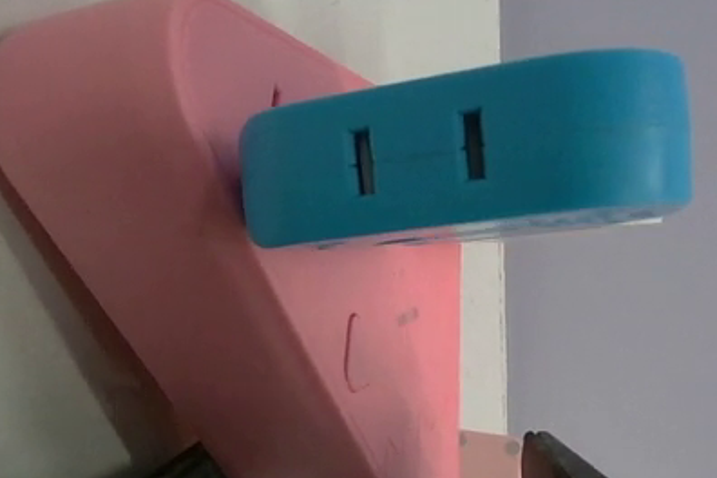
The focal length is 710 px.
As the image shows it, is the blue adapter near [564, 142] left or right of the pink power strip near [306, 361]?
Right

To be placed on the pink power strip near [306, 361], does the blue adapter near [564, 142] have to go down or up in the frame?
Down

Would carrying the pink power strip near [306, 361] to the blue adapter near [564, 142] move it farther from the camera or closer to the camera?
Closer

